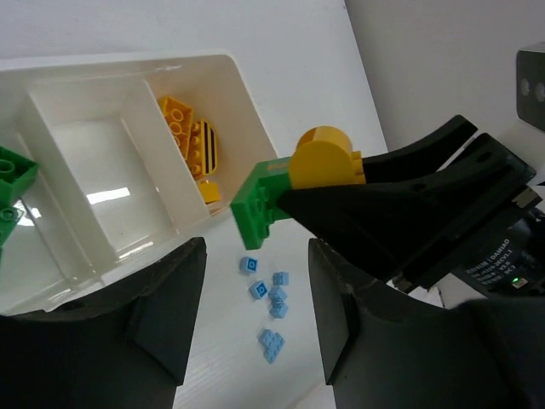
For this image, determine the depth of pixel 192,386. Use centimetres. 31.6
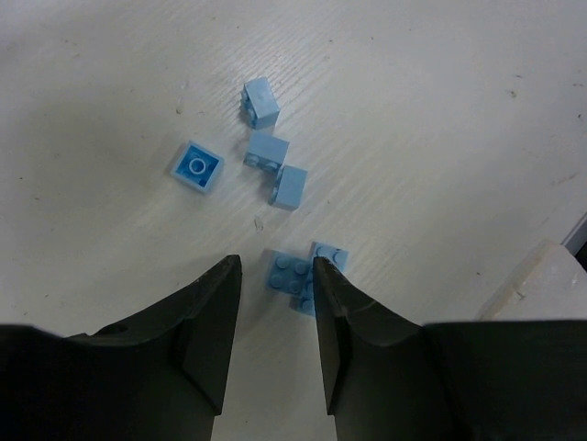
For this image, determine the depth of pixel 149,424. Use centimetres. 6.3
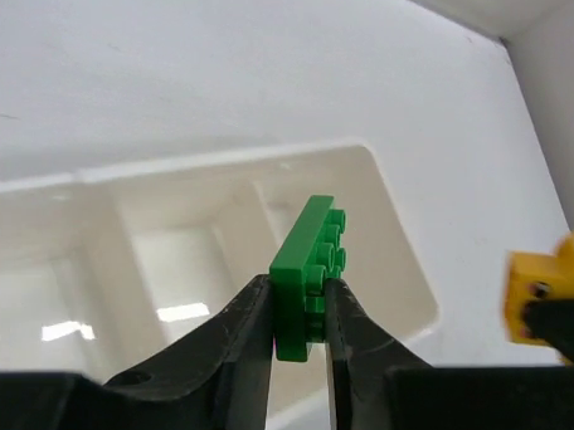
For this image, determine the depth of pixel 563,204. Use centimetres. 70.7
